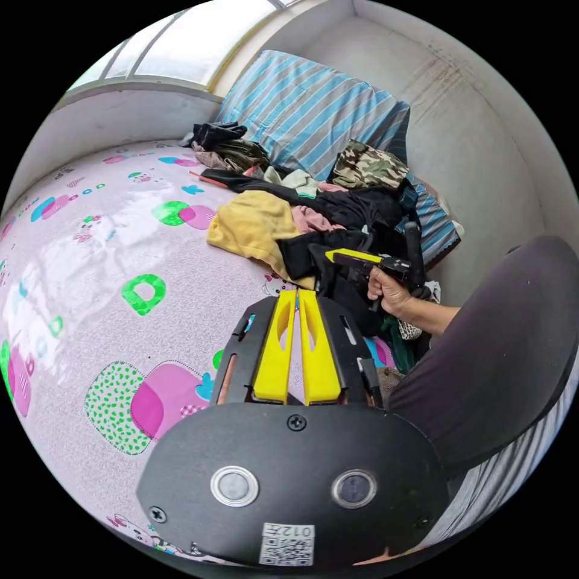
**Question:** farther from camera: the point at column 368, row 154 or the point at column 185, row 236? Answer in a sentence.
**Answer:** In terms of distance to the camera, between the point at column 368, row 154 and the point at column 185, row 236 the larger belongs to the point at column 368, row 154.

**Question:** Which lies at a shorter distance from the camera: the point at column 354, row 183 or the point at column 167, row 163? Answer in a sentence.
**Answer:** Looking at the point at column 354, row 183 and the point at column 167, row 163, the camera sits closer to the point at column 167, row 163.

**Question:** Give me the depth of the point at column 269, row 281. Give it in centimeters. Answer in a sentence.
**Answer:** Relative to the camera, the point at column 269, row 281 sits at a depth of 47.0 centimetres.

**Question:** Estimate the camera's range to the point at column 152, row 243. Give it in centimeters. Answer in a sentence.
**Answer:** In this image, the depth of the point at column 152, row 243 is roughly 33.8 centimetres.

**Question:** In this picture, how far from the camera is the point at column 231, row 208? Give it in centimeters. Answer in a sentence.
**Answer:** The range from the camera to the point at column 231, row 208 is 47.9 centimetres.

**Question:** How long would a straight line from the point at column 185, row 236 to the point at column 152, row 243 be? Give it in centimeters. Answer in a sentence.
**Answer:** The straight-line distance between the point at column 185, row 236 and the point at column 152, row 243 is 9.7 centimetres.

